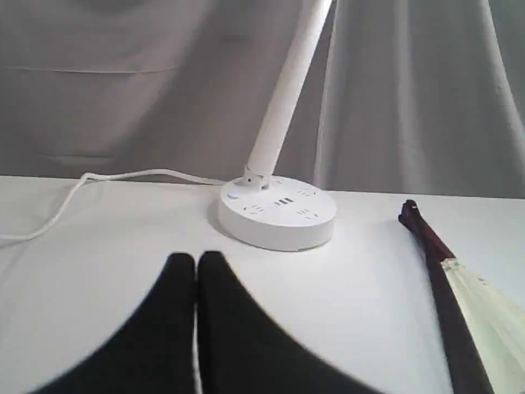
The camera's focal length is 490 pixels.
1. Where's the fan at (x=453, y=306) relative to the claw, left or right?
right
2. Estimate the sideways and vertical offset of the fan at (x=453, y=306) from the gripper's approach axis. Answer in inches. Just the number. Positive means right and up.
(9.7, -8.2)
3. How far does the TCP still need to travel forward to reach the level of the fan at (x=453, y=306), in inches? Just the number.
11.2
